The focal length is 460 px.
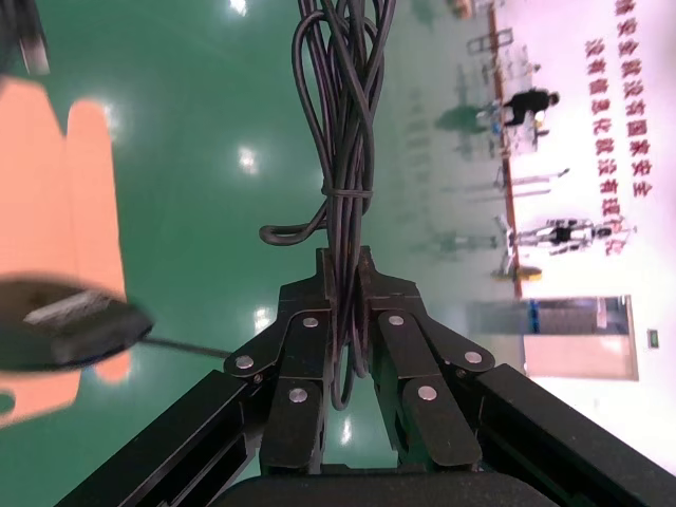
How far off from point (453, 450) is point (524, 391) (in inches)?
0.97

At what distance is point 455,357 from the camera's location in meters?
0.103

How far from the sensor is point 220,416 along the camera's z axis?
0.087 m

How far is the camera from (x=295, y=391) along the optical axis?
0.092 metres

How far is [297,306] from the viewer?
126 mm

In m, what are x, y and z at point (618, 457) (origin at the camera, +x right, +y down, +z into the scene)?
(0.046, 0.033, 0.076)

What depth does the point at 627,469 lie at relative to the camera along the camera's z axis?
0.243 feet

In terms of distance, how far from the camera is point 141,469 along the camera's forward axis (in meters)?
0.073

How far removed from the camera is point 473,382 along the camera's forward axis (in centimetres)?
9.8

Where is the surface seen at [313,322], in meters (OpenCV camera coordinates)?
(-0.007, 0.018, 0.118)

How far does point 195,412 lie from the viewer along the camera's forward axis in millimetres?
85

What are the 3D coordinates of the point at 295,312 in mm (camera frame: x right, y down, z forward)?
(-12, 16, 124)

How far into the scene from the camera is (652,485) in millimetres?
71
